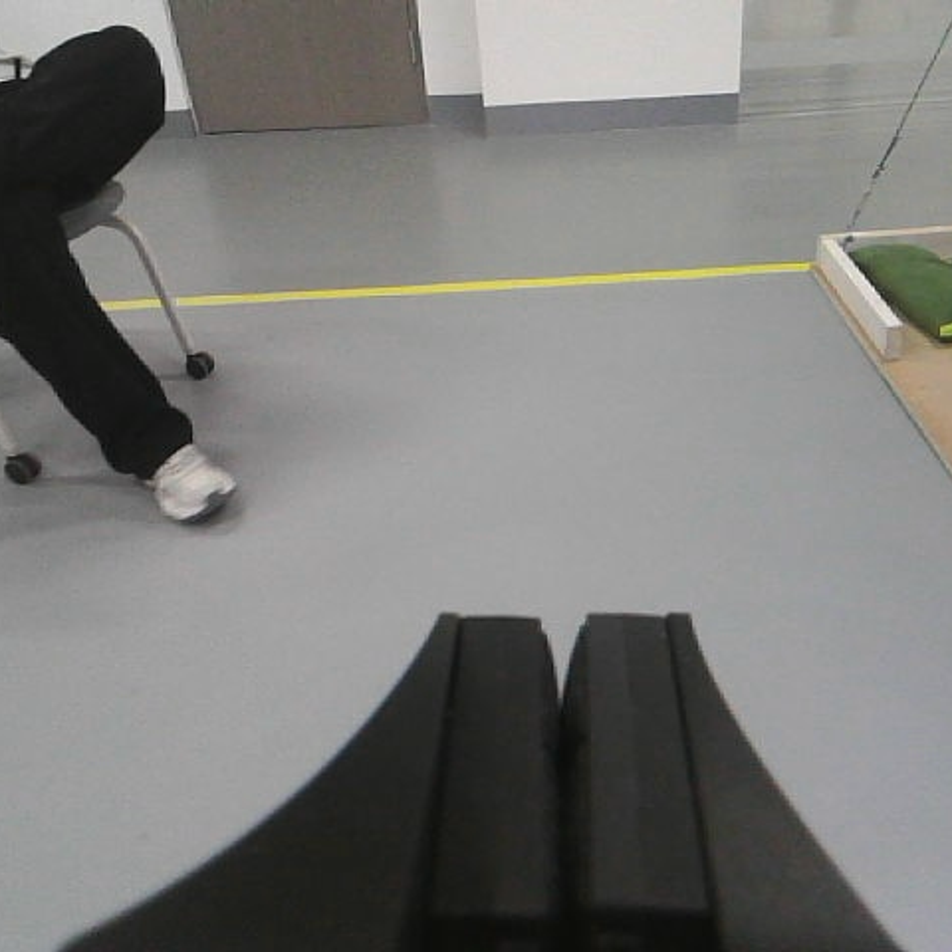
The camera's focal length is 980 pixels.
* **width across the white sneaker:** 11 cm.
